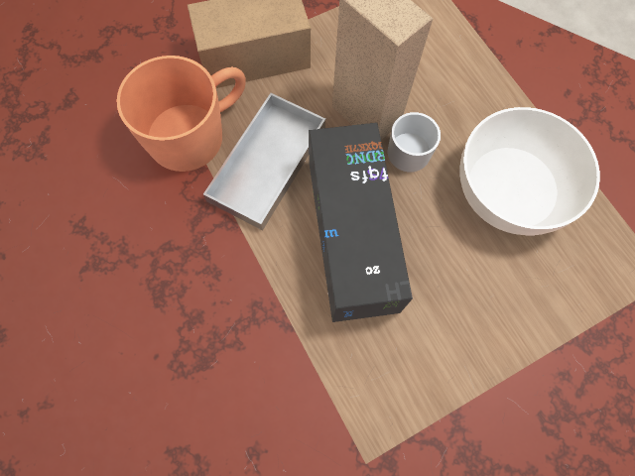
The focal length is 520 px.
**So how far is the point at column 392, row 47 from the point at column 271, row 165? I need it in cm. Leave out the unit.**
17.6

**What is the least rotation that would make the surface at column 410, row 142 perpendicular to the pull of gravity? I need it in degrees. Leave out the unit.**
0

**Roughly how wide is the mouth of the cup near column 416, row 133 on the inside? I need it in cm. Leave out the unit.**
4.2

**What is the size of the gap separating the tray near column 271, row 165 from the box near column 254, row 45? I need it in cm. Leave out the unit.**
3.1

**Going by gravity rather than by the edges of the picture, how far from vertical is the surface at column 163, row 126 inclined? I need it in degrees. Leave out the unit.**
90

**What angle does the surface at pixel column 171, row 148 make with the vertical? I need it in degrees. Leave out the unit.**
3

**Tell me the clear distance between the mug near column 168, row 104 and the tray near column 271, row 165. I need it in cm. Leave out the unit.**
1.6

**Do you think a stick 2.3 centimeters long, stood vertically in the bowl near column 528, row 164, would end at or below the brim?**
yep

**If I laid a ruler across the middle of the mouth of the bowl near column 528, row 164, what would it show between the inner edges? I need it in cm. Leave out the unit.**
11.5

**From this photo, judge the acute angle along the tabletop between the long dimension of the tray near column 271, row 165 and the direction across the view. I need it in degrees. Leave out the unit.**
62

